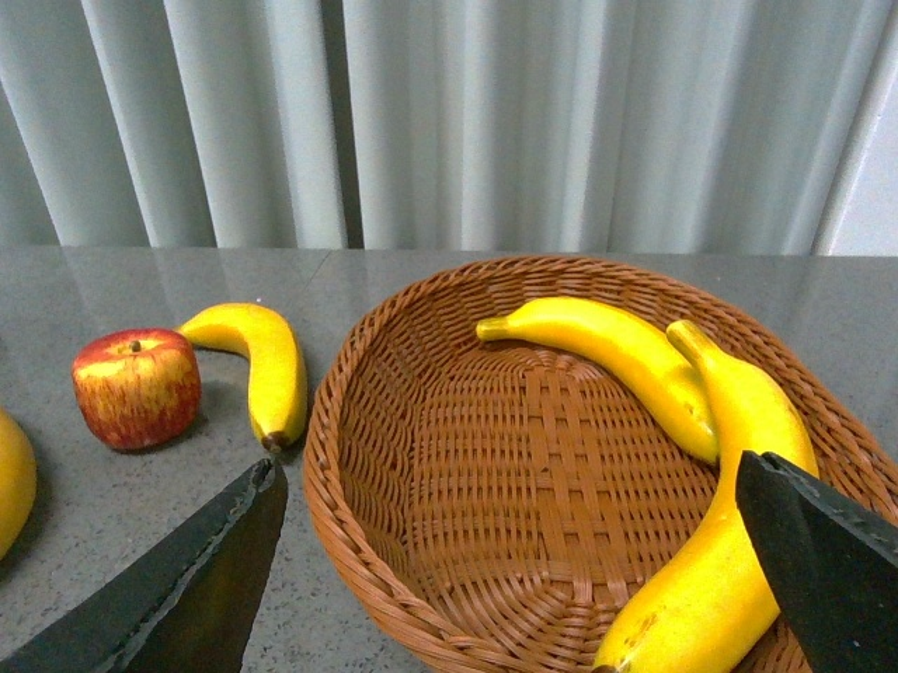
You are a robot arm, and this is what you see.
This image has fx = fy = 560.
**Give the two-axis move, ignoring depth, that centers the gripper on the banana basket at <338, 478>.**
55 millimeters to the left, 96 millimeters down.

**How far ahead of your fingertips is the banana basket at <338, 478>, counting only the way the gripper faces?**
Roughly 98 millimeters.

